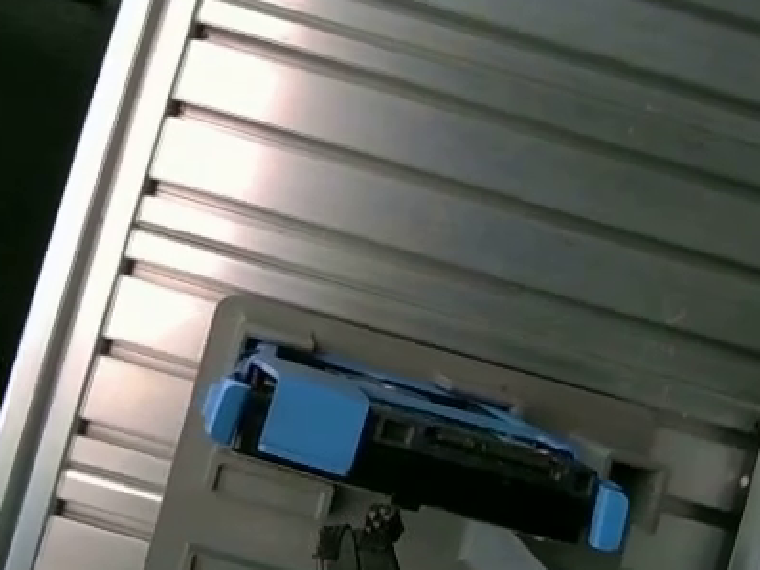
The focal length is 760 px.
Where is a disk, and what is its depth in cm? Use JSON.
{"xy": [422, 431], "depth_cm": 20.9}
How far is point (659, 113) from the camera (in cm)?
36.8
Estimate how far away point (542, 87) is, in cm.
36.7
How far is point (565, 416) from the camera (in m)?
0.36
